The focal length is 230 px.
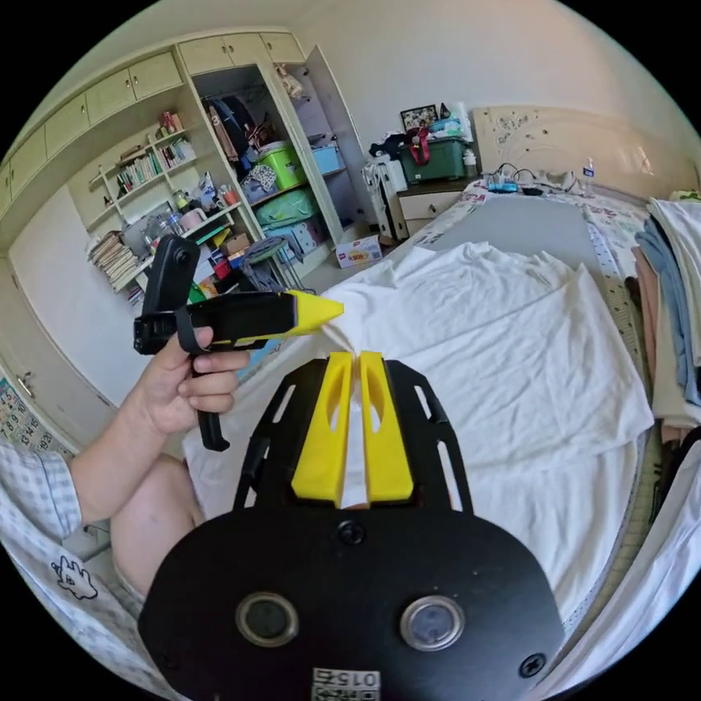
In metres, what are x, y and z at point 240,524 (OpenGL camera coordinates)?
(-0.028, -0.043, -0.043)

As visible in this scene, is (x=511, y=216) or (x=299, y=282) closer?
(x=511, y=216)

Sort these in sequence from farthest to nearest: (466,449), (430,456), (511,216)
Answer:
(511,216) > (466,449) > (430,456)

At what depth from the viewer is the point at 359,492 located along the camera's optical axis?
0.221 m

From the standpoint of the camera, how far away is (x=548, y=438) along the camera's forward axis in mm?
179

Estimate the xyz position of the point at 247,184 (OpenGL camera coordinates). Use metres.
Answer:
(-0.983, 1.576, -1.754)

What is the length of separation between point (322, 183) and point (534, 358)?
2580 mm

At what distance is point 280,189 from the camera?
6.459 ft

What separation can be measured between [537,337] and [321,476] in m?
0.363

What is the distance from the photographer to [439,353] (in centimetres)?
32.3

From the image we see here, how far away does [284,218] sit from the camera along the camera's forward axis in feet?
6.832

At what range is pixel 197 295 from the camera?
1905 millimetres

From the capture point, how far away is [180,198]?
1.602 meters

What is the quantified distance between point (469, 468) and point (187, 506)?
1.382 ft

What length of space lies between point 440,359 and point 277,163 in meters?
2.533

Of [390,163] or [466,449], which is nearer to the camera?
[466,449]

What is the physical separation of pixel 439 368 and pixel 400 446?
25.7 centimetres

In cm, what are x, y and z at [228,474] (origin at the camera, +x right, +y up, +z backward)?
(-18.3, -18.1, -28.4)

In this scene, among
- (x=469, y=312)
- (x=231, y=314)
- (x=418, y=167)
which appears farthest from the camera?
(x=418, y=167)

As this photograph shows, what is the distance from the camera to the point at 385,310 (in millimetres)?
461

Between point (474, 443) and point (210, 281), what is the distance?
100.87 inches

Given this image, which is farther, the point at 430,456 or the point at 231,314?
the point at 231,314

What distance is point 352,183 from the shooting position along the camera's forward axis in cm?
244.2
